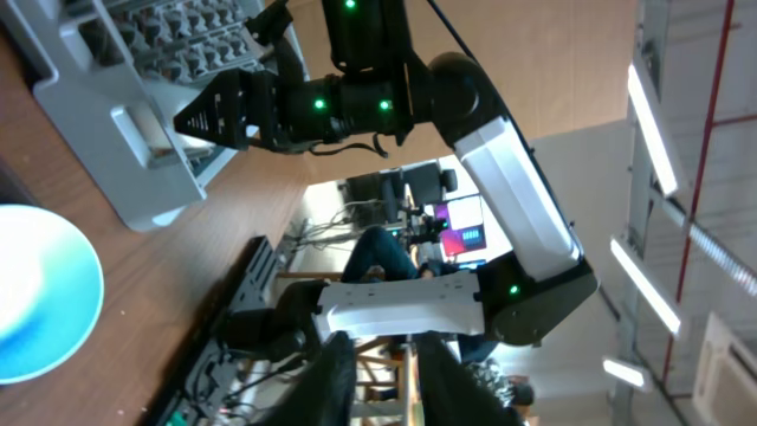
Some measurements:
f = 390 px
<question>Going 300 mm along the direction the fingers point: short of the light blue bowl near 51,271 still? (Y/N)</question>
<answer>N</answer>
<question>Please say if the light blue bowl near 51,271 is on the left or right of the tool.</question>
<answer>left</answer>
